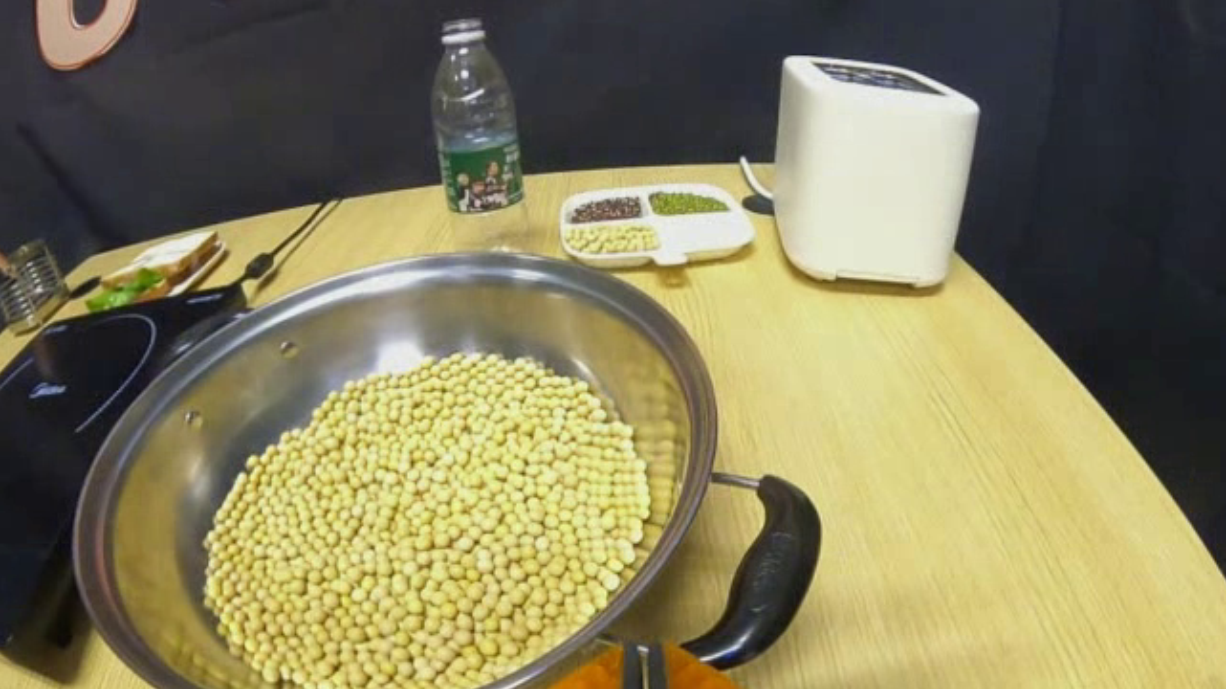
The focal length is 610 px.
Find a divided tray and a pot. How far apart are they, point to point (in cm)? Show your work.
Divided tray: at (656, 226), depth ≈ 45.7 cm
Pot: at (180, 452), depth ≈ 23.2 cm
Difference across the image ≈ 29.4 cm
Depth difference = 45.7 − 23.2 = 22.5 cm
Total distance = √(difference across the image² + depth difference²) = √(29.4² + 22.5²) = 37.0 cm
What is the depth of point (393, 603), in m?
0.202
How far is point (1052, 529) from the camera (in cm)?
22.9
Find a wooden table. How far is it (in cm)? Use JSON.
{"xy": [1003, 546], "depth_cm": 22.5}
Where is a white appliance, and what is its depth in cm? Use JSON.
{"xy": [869, 167], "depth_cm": 34.0}
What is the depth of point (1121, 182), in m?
0.543
